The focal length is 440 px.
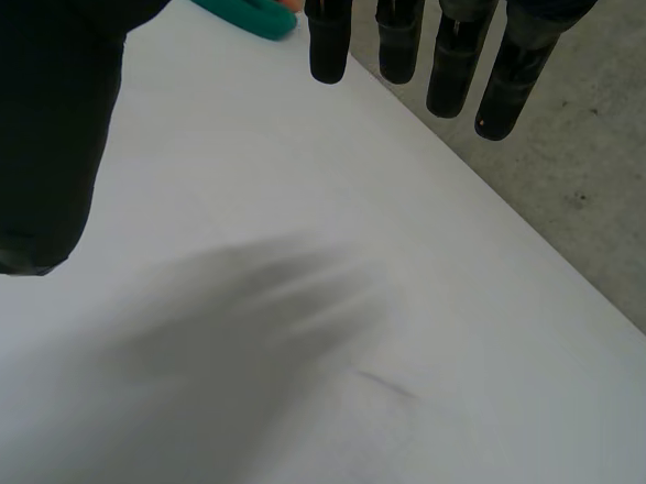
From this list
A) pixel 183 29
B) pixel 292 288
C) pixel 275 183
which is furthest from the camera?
pixel 183 29

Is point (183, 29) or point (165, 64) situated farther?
point (183, 29)

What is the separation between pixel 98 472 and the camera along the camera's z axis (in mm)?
145

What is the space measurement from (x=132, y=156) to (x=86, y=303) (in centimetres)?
11.4

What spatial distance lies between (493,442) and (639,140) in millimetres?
501

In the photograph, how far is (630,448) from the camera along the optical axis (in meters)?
0.35

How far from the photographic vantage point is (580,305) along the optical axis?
1.755 ft

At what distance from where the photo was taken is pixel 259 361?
214 mm

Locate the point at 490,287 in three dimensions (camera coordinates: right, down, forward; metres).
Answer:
(0.159, 0.044, 0.417)

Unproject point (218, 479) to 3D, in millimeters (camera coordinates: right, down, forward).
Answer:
(-40, 91, 166)

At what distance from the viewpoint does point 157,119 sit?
30.6 centimetres

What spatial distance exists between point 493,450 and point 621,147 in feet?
1.65

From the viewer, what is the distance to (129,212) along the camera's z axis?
0.762 ft

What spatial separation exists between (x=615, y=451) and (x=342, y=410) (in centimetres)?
25.7

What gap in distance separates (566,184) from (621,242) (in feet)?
0.35

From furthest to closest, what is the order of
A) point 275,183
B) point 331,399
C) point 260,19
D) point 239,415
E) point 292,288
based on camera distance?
point 260,19
point 275,183
point 292,288
point 331,399
point 239,415

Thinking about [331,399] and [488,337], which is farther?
[488,337]

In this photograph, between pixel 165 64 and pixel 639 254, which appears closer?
pixel 165 64

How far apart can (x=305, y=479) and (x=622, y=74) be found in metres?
0.64

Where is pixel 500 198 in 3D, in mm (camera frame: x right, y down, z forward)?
(275, -68, 677)

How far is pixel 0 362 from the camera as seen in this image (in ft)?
0.49

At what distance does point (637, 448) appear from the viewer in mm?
362

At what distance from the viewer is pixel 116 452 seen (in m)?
0.15
